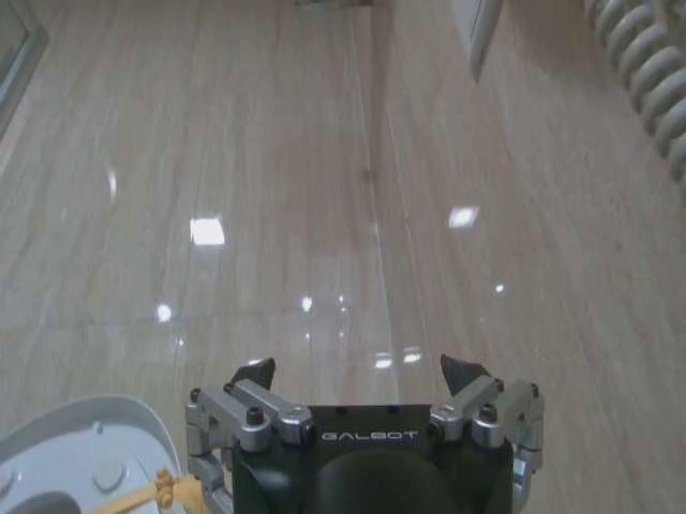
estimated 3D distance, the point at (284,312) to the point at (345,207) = 27 cm
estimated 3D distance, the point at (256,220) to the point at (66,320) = 45 cm
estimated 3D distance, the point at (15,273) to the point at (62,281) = 11 cm
